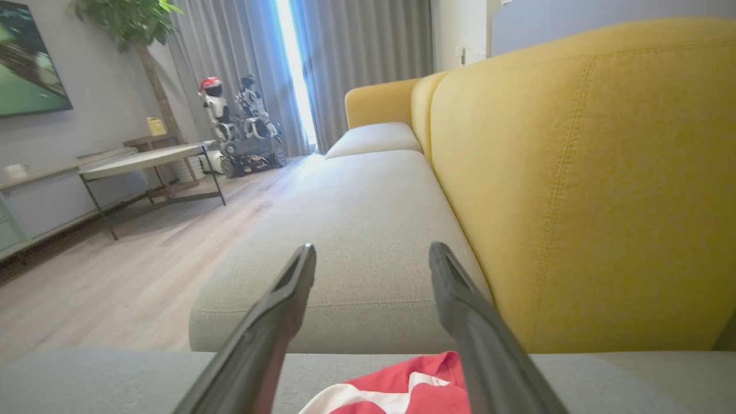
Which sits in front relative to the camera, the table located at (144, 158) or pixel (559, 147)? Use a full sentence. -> Between pixel (559, 147) and the table located at (144, 158), the nearer to the camera turns out to be pixel (559, 147).
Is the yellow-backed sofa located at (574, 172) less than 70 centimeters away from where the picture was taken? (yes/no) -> yes
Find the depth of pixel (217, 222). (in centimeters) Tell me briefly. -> Along the camera's viewing axis, pixel (217, 222) is 185.5 centimeters out.
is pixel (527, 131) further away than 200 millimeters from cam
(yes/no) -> yes
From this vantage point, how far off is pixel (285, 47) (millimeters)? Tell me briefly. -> Pixel (285, 47) sits 3147 millimeters from the camera.
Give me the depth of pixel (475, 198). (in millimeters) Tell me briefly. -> Pixel (475, 198) lies at roughly 582 millimeters from the camera.
